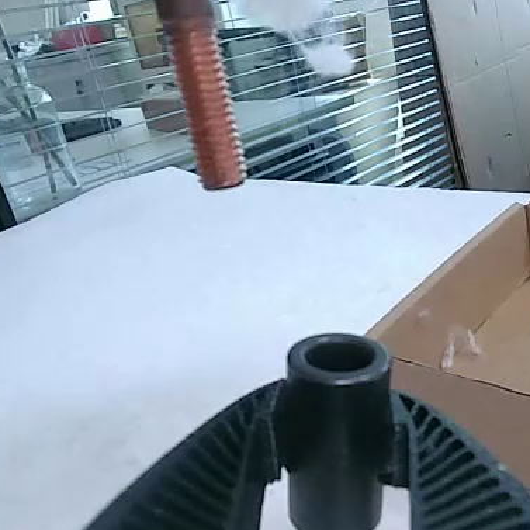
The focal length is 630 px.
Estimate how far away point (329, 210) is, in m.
0.534
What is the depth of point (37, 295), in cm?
45.9
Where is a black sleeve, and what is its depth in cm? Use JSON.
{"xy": [336, 432], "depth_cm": 11.3}
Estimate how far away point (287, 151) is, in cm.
111.1
